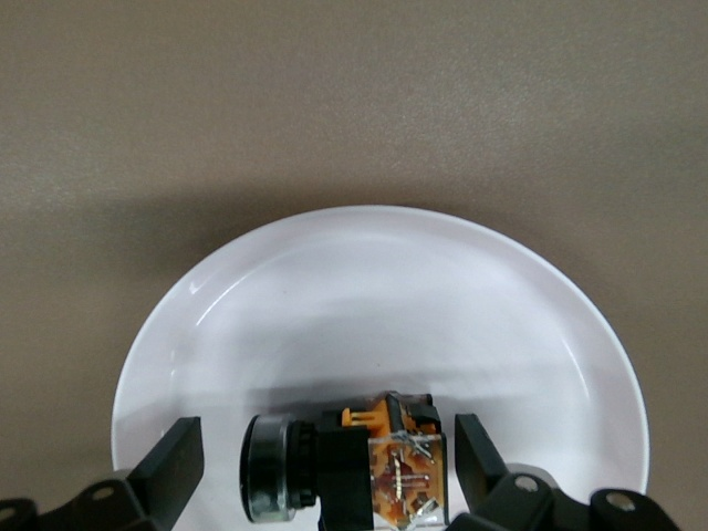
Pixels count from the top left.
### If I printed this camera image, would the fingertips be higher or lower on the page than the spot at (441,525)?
Higher

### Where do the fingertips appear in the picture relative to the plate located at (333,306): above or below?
Below

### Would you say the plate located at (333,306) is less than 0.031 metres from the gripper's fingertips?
No

